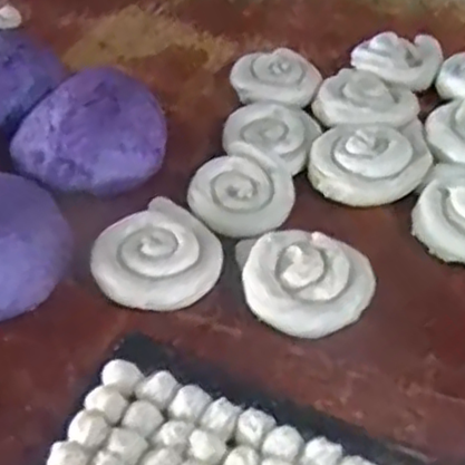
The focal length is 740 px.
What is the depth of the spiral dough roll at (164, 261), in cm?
66.7
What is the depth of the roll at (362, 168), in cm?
74.6
